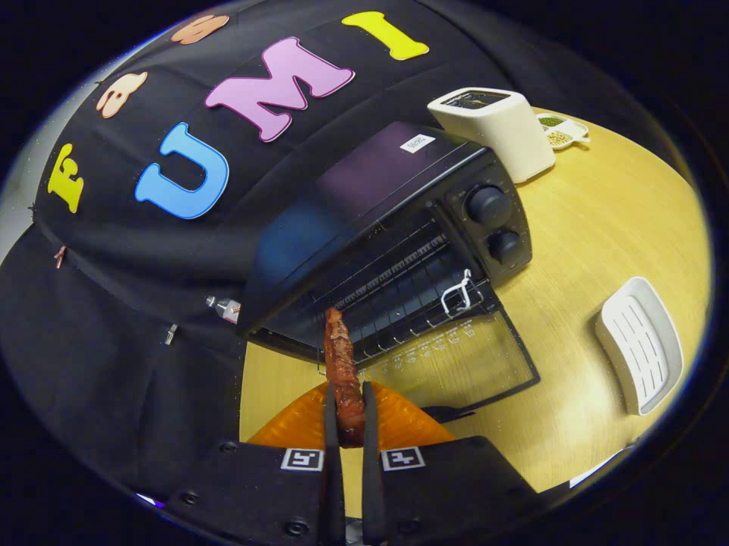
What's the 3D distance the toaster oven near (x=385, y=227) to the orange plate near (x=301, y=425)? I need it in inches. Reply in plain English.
About 6.4 in apart.
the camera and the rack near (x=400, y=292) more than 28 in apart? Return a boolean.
False
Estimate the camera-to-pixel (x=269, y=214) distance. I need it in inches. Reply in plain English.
Maybe 27.9 in.
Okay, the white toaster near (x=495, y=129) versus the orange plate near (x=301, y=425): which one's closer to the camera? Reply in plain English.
The orange plate, by the look of it.
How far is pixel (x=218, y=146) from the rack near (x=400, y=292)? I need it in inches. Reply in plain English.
It comes to 26.5 in.
